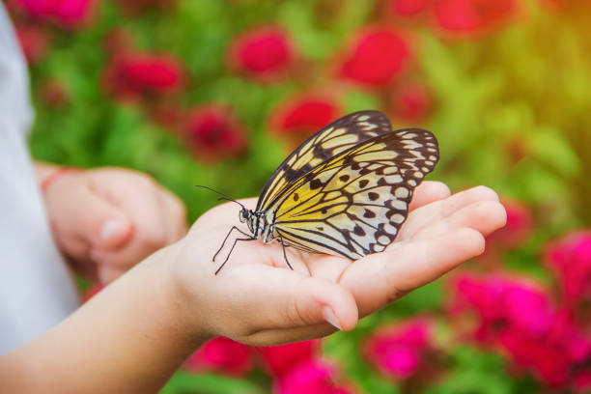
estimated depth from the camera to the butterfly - 323 millimetres
